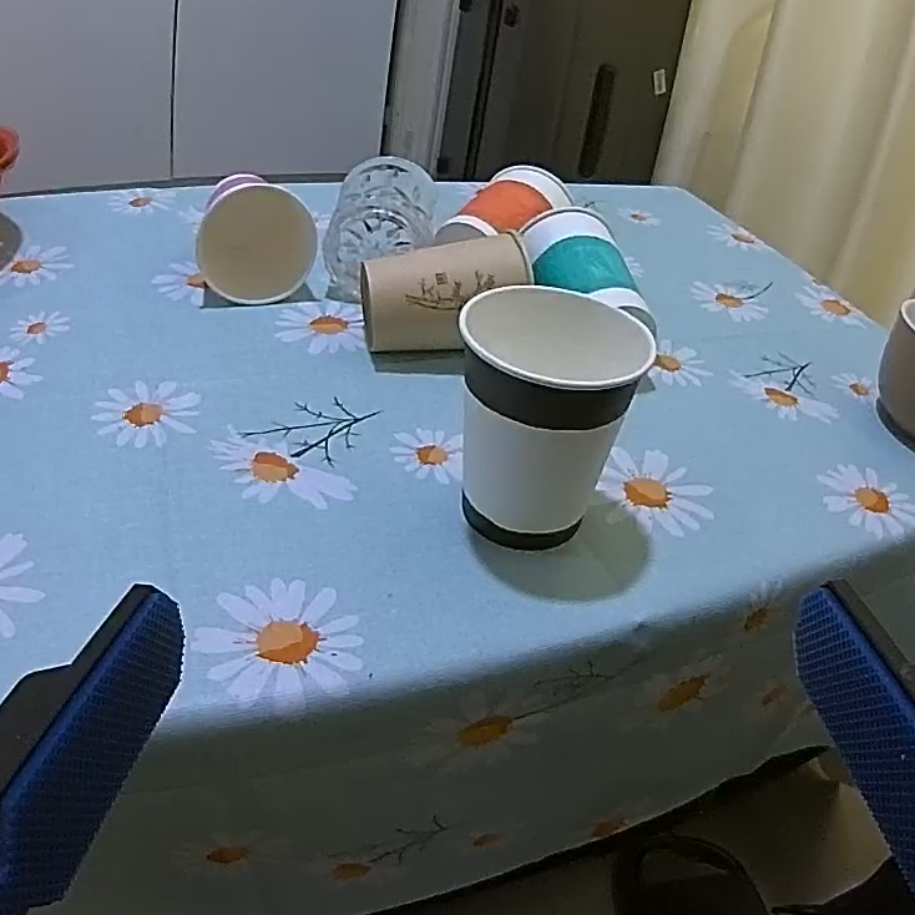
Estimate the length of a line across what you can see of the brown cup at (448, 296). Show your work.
Actual span ≈ 9.0 cm
Edges: (364, 313), (529, 280)
Apparent span = √((529 - 364)² + (313 - 280)²) = 168 px
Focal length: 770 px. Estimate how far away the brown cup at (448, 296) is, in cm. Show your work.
Distance from the camera = focal length × actual span / apparent span = 770 × 9.0 / 168 = 41.2 cm
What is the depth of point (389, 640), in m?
0.266
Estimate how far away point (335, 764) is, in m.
0.257
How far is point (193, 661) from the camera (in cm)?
24.0
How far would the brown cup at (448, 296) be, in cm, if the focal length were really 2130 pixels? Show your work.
Distance from the camera = focal length × actual span / apparent span = 2130 × 9.0 / 168 = 114.1 cm
